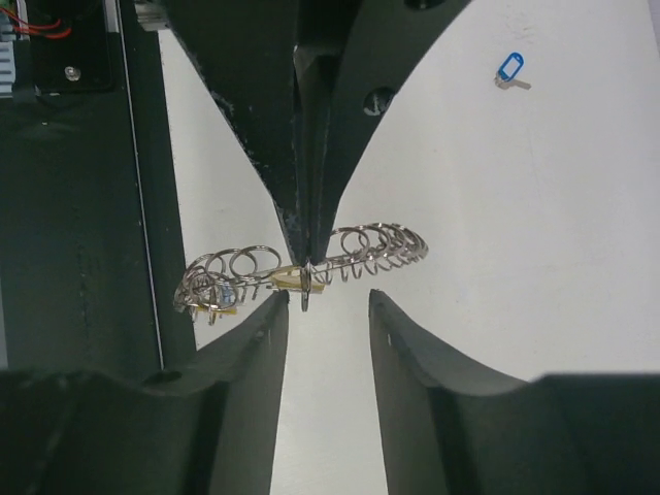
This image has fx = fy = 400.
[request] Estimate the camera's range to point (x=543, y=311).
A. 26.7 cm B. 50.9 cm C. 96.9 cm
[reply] B.
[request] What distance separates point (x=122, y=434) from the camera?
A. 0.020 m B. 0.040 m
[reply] B.
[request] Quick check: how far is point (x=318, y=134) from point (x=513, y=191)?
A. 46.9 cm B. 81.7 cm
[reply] A.
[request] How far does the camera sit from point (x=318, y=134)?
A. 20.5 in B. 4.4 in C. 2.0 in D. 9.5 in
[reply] B.
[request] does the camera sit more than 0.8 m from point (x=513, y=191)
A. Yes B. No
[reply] B.
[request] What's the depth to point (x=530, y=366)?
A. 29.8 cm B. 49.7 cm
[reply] B.
